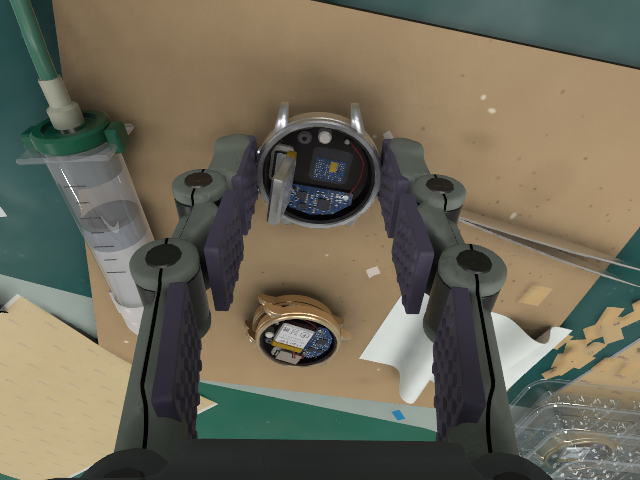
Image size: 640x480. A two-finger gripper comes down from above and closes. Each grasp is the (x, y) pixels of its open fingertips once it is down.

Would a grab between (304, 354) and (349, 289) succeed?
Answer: Yes

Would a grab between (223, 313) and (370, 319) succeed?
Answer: Yes

